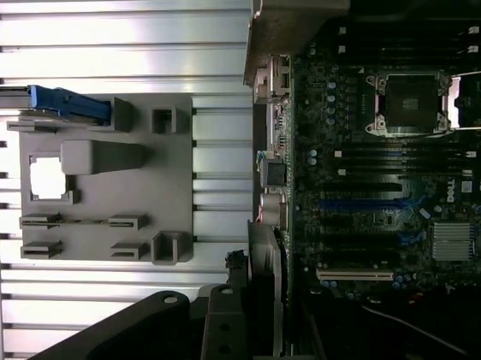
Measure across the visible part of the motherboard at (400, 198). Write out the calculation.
True size ≈ 28.9 cm
Opposite edges: (393, 39), (405, 290)
Apparent size = sqrt((405 - 393)^2 + (290 - 39)^2) = 251 px
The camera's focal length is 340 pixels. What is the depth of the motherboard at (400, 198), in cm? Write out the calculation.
Depth = focal length * true size / apparent size = 340 * 28.9 / 251 = 39.1 cm
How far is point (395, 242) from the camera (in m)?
0.393
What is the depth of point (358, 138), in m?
0.389
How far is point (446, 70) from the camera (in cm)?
37.9
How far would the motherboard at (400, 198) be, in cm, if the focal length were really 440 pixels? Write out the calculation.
Depth = focal length * true size / apparent size = 440 * 28.9 / 251 = 50.7 cm
